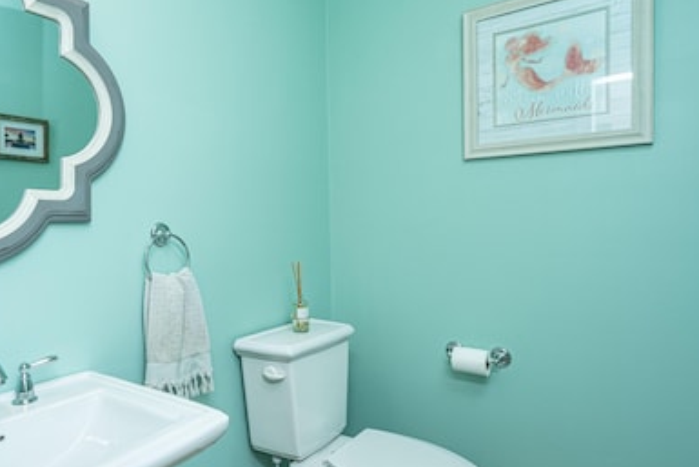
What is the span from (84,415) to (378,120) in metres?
1.47

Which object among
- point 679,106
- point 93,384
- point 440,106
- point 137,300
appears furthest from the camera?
point 440,106

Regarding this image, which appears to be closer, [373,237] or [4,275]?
[4,275]

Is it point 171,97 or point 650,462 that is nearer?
point 171,97

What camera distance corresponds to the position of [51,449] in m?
0.85

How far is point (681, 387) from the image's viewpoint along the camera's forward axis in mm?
1511

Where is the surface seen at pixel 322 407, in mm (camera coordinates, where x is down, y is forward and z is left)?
(599, 1589, 110)

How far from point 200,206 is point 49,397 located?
678 millimetres

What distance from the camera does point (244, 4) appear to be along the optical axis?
5.11 feet

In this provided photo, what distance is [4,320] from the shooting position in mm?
900

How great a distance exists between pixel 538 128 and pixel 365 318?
0.95 m

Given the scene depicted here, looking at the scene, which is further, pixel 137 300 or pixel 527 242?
pixel 527 242

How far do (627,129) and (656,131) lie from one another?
7 cm

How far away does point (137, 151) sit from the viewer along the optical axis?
1.19m

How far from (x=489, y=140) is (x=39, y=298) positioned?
1.48 m

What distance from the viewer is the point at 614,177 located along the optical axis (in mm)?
1553

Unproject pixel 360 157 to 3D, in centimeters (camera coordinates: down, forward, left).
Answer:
(-32, 196, -2)

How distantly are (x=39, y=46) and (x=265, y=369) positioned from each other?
111cm

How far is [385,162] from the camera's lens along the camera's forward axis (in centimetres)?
190

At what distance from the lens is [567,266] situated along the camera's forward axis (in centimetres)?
162

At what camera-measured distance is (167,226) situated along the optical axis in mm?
1279

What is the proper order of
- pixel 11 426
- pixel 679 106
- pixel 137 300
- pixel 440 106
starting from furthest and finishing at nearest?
1. pixel 440 106
2. pixel 679 106
3. pixel 137 300
4. pixel 11 426

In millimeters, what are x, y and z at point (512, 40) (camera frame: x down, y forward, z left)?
(-649, 1651, -524)
